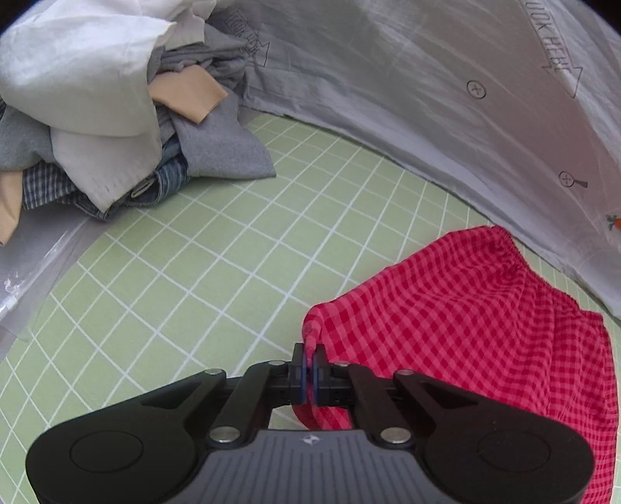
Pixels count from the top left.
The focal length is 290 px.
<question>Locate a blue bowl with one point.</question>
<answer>This photo doesn't show any blue bowl.</answer>
<question>Where in the image can you see the green grid mat?</question>
<answer>(233, 247)</answer>
<question>In three-dimensional space, how far apart are the spot at (399, 73) and the grey printed sheet at (446, 89)? Roughly is fine.</question>
<answer>0.07 meters</answer>
<question>what depth is the spot at (559, 286) at
Roughly is fine.</question>
<answer>0.34 meters</answer>
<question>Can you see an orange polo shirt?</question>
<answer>no</answer>
<question>How far is it from the spot at (267, 237) over to the spot at (76, 259)? Roughly is fine.</question>
<answer>0.22 meters</answer>
